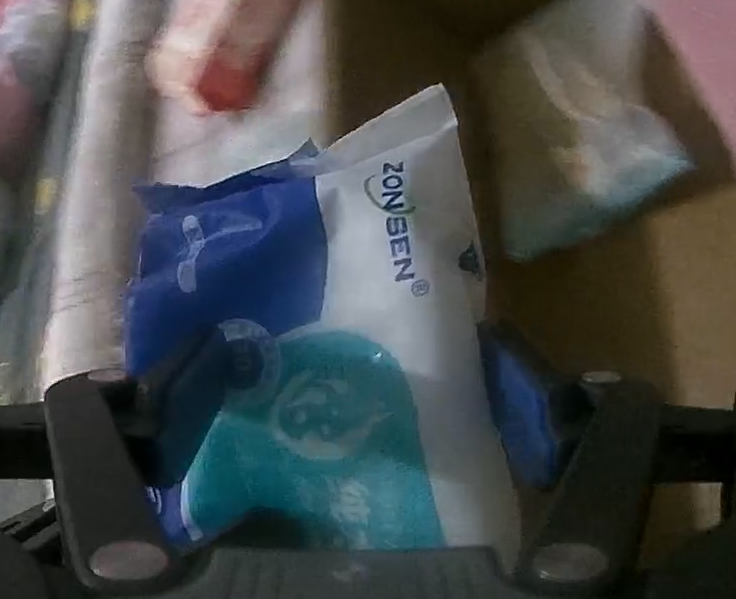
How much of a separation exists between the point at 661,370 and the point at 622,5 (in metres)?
0.163

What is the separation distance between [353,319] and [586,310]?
0.203m

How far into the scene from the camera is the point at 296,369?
0.138 meters

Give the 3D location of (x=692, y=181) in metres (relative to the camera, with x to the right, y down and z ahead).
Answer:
(0.135, -0.045, 0.288)

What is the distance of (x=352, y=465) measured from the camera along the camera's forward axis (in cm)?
13.1

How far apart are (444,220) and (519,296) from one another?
203 millimetres

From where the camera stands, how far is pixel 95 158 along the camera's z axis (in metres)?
0.636

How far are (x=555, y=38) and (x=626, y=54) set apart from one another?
0.122 ft

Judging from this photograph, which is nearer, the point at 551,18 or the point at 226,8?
the point at 551,18

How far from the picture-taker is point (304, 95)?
51.9 centimetres

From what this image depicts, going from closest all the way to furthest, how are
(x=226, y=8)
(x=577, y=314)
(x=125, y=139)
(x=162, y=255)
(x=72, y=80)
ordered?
(x=162, y=255) → (x=577, y=314) → (x=226, y=8) → (x=125, y=139) → (x=72, y=80)

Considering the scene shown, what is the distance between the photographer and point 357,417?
0.433 ft

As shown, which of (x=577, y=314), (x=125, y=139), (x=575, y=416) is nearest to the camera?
(x=575, y=416)

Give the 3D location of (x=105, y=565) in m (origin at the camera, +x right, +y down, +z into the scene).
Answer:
(-0.023, 0.024, 0.060)

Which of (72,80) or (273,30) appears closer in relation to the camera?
(273,30)

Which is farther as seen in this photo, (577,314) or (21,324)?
(21,324)

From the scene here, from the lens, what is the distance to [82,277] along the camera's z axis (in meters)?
0.597

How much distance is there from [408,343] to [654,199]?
0.685 ft

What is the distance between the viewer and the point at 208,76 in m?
0.553

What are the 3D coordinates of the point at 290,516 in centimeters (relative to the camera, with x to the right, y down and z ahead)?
(-1.4, 4.0, 13.4)

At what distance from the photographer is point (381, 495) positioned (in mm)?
129

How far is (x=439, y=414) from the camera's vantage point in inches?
5.08
